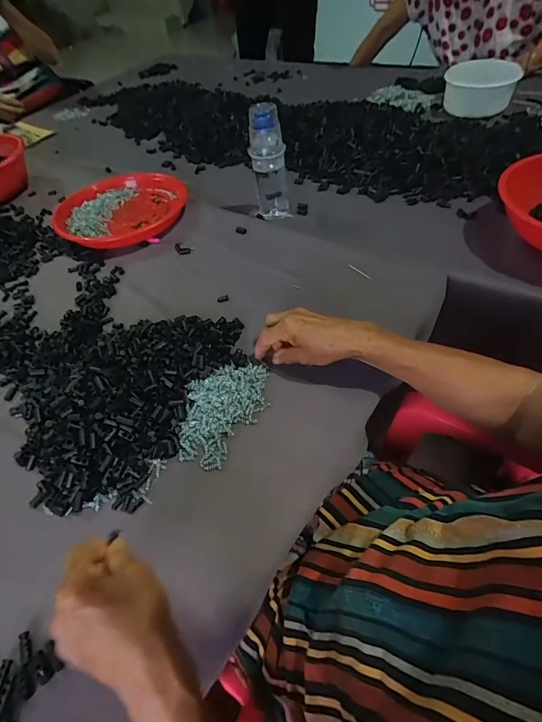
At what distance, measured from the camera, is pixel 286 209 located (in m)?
0.757

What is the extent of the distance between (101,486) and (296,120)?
91.1 centimetres

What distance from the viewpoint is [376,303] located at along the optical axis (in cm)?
59.2

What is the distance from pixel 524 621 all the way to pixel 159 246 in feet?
2.250

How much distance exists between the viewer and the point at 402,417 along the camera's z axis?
1.677ft

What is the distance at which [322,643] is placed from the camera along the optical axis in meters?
0.337

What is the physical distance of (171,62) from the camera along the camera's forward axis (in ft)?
4.611

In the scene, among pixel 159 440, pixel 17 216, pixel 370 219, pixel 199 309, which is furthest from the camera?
pixel 17 216

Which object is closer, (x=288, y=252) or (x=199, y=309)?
(x=199, y=309)

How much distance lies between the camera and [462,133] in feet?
2.703

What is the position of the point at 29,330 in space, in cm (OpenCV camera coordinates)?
(-36.7, -4.6, 58.0)

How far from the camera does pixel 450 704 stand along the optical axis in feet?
0.688

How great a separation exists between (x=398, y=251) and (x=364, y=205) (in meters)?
0.176

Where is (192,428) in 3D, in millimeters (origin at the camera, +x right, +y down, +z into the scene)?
(-91, 78, 441)

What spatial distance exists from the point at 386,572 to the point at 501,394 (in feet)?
0.701

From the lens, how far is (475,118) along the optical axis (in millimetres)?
897

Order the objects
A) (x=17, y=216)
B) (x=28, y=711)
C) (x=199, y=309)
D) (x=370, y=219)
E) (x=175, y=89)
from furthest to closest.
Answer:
(x=175, y=89)
(x=17, y=216)
(x=370, y=219)
(x=199, y=309)
(x=28, y=711)

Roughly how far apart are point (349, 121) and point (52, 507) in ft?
2.997

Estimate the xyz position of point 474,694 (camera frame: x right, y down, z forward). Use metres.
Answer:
(0.108, 0.177, 0.202)

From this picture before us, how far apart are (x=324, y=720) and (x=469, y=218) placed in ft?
2.358

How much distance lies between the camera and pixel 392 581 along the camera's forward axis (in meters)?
0.306

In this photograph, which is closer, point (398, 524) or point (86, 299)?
point (398, 524)

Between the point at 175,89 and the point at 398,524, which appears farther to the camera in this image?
the point at 175,89
